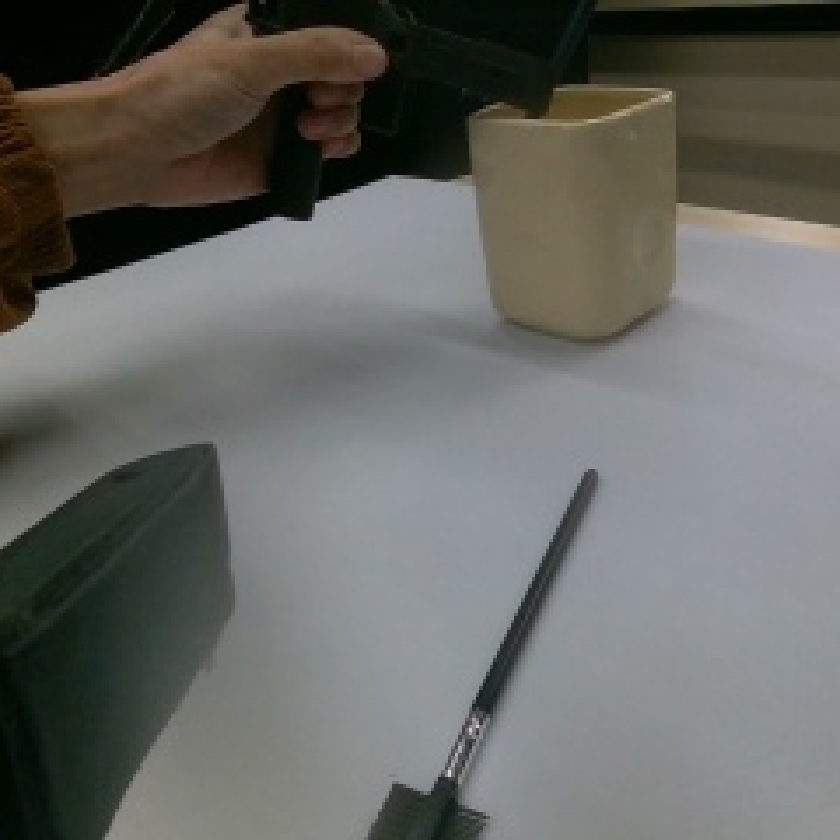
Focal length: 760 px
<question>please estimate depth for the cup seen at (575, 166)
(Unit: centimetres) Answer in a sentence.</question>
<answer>The estimated depth of the cup seen at (575, 166) from the camera is 33.6 centimetres.</answer>
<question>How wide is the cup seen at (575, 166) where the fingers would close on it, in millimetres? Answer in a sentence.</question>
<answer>The estimated width of the cup seen at (575, 166) is 98 millimetres.</answer>
